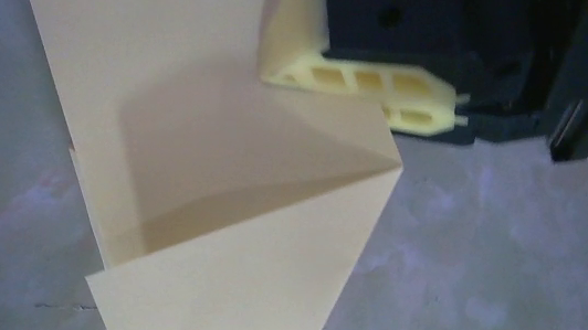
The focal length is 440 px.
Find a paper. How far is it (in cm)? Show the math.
Position in the image: (234, 191)
Edges: (97, 240), (397, 177)
Size in the image = √((397 - 97)² + (240 - 177)²) = 307 px
True size ≈ 9.9 cm
Distance from the camera = focal length × true size / size in the image = 440 × 9.9 / 307 = 14.2 cm
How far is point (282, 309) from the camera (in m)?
0.127
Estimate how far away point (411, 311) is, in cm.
18.9
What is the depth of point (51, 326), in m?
0.136
